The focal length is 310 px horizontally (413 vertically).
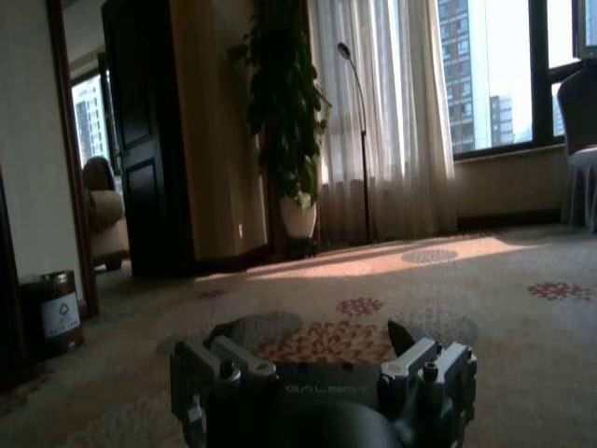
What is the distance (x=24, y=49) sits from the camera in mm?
1594

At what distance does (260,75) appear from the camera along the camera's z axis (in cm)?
257.1

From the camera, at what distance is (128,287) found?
8.040ft

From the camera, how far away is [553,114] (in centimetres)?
256.3

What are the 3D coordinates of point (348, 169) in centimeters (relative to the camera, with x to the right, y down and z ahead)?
(47.5, -44.3, 308.1)

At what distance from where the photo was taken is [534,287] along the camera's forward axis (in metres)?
1.285

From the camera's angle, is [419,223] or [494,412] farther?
[419,223]

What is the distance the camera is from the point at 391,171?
2892mm

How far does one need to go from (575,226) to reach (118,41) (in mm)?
3937

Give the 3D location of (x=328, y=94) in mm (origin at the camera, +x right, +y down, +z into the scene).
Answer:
(279, -1022, 3107)

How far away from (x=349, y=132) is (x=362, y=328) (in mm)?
2158

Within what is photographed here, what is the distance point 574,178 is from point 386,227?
55.50 inches

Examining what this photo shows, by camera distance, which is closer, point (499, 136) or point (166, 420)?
point (166, 420)

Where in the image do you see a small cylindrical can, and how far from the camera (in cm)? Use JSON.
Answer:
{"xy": [57, 313], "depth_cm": 132.9}

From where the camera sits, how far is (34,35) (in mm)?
1634

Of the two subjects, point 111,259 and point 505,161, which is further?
point 111,259

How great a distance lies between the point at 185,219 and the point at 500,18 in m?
3.065

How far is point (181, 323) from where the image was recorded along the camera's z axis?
151.2cm
